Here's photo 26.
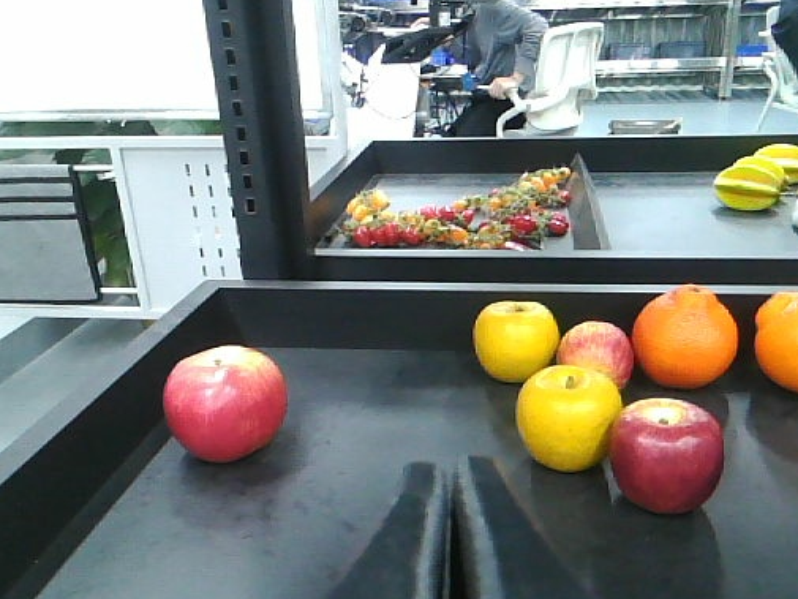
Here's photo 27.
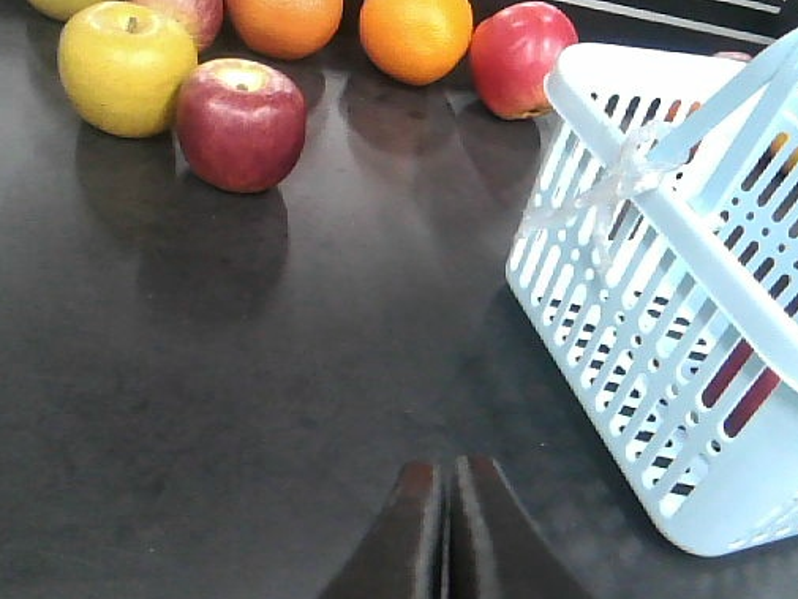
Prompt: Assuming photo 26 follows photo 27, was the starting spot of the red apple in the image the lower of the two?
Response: no

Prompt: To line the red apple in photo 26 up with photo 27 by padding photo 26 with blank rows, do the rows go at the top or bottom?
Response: bottom

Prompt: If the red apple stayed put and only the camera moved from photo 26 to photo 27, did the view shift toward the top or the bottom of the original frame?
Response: the bottom

